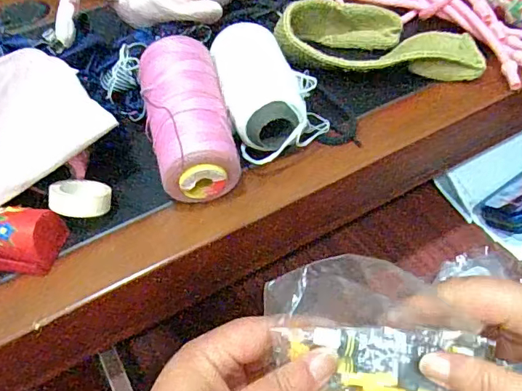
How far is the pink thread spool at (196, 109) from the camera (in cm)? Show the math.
Edge pixels: (166, 36), (209, 200)
Actual size ≈ 11.0 cm
Size in the image = √((209 - 166)² + (200 - 36)²) = 170 px
Focal length ≈ 470 px
Distance from the camera = focal length · actual size / size in the image = 470 · 11.0 / 170 = 30.4 cm
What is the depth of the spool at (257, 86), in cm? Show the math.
Edge pixels: (230, 25), (278, 148)
Actual size ≈ 9.4 cm
Size in the image = √((278 - 230)² + (148 - 25)²) = 132 px
Distance from the camera = focal length · actual size / size in the image = 470 · 9.4 / 132 = 33.5 cm
